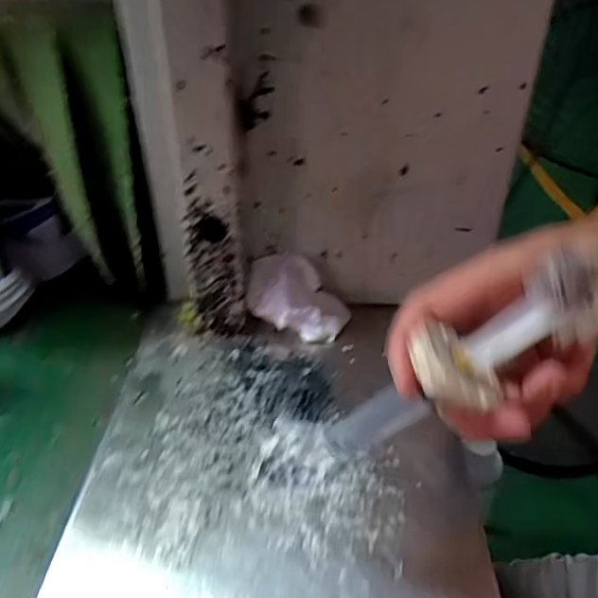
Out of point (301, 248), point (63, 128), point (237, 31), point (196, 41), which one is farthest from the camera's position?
point (301, 248)

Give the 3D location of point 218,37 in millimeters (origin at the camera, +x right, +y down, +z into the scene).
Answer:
(-46, -148, 319)

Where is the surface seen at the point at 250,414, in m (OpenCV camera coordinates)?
(-0.033, 0.079, 0.383)

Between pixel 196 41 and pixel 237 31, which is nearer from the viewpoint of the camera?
pixel 196 41

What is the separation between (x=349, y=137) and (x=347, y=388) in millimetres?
180

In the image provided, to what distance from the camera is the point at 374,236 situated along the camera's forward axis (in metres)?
0.445

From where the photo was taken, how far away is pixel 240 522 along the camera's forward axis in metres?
0.319

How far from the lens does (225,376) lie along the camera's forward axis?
0.416 m

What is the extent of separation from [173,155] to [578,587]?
0.456 meters

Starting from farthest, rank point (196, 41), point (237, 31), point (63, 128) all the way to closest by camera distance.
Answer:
point (63, 128) → point (237, 31) → point (196, 41)

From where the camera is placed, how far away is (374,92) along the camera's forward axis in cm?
38.9

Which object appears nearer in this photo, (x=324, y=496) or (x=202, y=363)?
(x=324, y=496)

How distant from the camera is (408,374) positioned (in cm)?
22.6

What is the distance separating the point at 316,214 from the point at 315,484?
20.5 cm

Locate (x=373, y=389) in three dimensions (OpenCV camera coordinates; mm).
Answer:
(54, 66, 409)

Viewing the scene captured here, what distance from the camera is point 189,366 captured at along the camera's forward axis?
42.3cm

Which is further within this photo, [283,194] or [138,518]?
[283,194]

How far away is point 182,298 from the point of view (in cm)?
47.9

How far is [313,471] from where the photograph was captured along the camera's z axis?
33.9 centimetres

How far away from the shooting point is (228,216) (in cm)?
39.0

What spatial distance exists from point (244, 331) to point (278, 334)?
0.027 meters

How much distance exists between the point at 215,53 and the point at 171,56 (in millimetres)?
27

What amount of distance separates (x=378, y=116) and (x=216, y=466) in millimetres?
257
